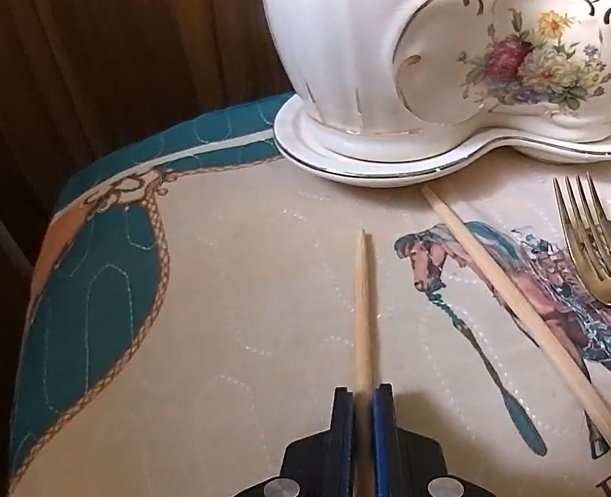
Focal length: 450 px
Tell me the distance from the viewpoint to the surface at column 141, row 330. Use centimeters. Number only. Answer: 15.5
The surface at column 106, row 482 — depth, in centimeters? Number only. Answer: 11.5
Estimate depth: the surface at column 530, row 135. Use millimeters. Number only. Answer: 174
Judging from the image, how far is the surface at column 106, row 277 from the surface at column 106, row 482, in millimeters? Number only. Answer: 85
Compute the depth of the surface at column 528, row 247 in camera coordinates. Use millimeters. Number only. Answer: 158
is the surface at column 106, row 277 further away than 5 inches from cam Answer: yes
